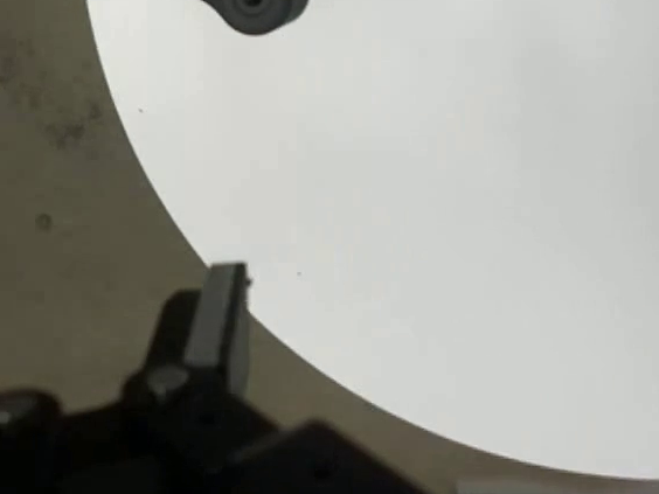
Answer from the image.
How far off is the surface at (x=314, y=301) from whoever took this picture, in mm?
800 mm
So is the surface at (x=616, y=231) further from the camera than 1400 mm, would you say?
no
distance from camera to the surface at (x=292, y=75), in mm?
724 mm
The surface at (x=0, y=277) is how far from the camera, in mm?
1766 mm
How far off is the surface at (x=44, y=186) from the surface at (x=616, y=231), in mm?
1244 mm
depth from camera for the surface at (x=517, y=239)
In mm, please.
729 mm
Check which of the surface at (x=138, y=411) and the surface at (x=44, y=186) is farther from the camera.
the surface at (x=44, y=186)
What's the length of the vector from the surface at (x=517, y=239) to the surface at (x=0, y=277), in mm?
1335 mm
